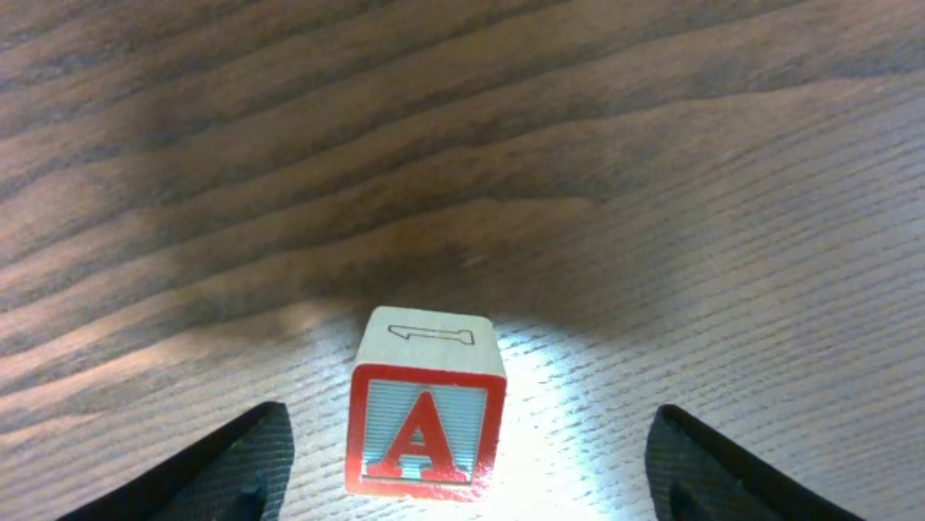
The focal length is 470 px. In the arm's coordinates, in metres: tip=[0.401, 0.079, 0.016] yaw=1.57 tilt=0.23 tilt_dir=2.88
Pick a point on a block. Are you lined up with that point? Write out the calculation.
Block: pixel (428, 384)
Spot straight below the gripper: (461, 427)
Offset right in the image ≈ -0.006 m
Offset up in the image ≈ 0.013 m
Image right, in the arm's axes = (cos(yaw), sin(yaw)) = (cos(1.57), sin(1.57)) = (0.001, 1.000)
Image up, in the arm's axes = (-sin(yaw), cos(yaw)) = (-1.000, 0.001)
Move = offset right × image right + offset up × image up = -0.006 × (0.001, 1.000) + 0.013 × (-1.000, 0.001) = (-0.013, -0.006) m
New position = tip + move = (0.401, 0.079) + (-0.013, -0.006) = (0.388, 0.073) m
Distance to move = √((-0.013)² + (-0.006)²) = 0.014 m
Lined up (within 0.02 m)? 0.014 < 0.02, so yes
